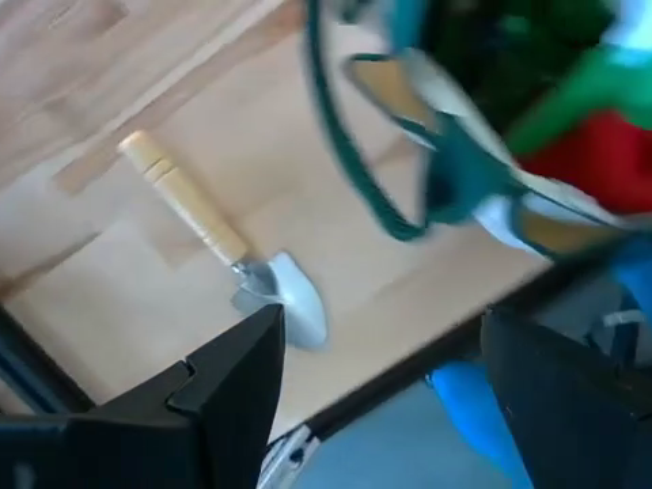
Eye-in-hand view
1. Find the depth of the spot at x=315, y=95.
Looks like 27.2 cm.
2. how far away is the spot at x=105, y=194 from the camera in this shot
Looks like 28.8 cm.
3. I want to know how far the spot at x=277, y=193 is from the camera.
The depth is 28.7 cm.
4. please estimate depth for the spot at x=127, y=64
26.9 cm from the camera.
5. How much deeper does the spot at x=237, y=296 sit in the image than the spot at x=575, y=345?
Roughly 22.5 cm farther from the camera.
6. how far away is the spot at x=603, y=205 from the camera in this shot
Maybe 14.5 cm.
